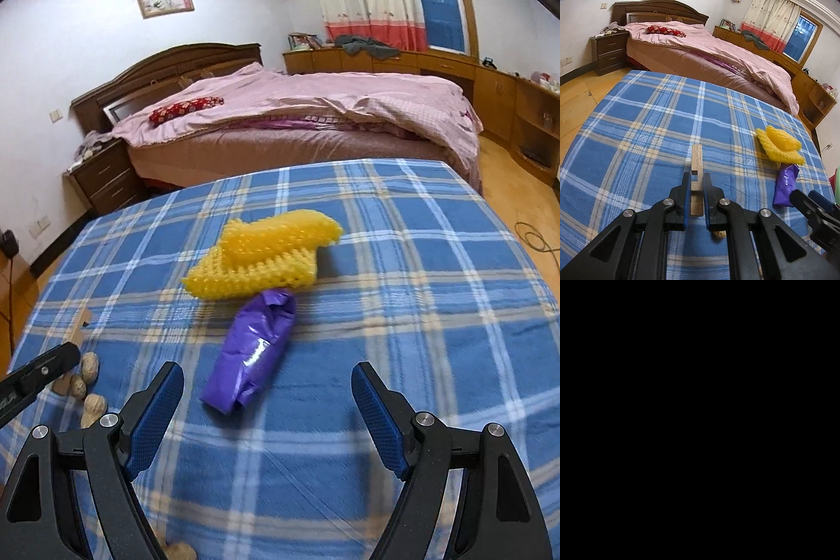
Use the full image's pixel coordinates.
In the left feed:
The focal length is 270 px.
### Tell me if the purple bag at (254,348) is nearer to the camera than 300 mm. (Y/N)
Y

### How far from the purple bag at (254,348) is the point at (168,389)? A rough figure will do.
roughly 51 mm

### Give me the range from the camera to the point at (168,389). A rough figure will do.
roughly 94 mm

### Compute the norm of the vector from the point at (368,117) to the point at (112,250). A rough figure will do.
roughly 702 mm

### Is the point at (368,117) farther from the camera than the point at (327,140)? (Y/N)
N

### I want to know how far the point at (59,353) is from the camera. A rough figure will do.
roughly 131 mm

### Is the camera closer to the point at (461,381) than to the point at (112,250)? (Y/N)
Y

### Please tell me the depth of the point at (247,148) as seen from the camera. A rough figure will do.
roughly 892 mm

